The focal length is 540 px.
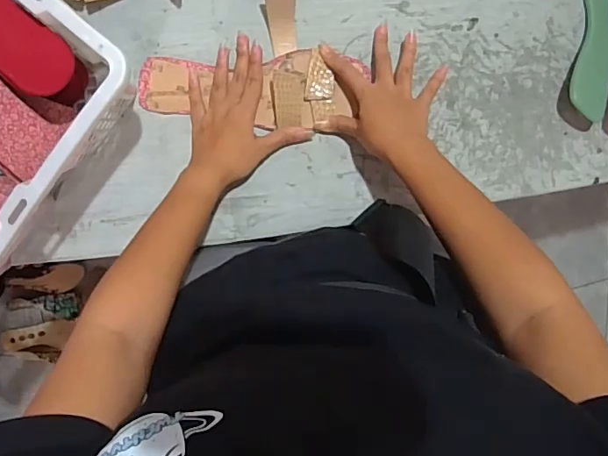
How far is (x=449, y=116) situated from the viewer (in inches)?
22.44

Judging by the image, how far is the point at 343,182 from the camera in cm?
57.1

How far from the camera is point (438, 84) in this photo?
53.5 cm

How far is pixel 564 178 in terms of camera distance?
1.924ft

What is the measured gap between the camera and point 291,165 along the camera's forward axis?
1.873ft

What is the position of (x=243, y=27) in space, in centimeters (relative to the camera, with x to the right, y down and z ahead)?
(-6.2, -21.1, 54.1)

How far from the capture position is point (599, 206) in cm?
136.6

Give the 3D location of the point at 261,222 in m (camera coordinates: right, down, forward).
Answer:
(-0.045, -0.006, 0.572)

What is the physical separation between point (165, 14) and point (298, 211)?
0.836 feet

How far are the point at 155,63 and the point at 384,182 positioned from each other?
0.906ft

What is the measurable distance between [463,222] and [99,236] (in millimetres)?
389

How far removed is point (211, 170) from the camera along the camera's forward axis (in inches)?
19.61

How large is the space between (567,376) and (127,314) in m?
0.289

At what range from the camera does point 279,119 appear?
1.785 ft

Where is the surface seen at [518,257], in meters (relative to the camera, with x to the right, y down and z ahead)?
(0.155, 0.025, 0.370)

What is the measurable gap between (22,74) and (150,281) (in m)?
0.209

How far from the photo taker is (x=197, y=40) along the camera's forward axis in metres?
0.539
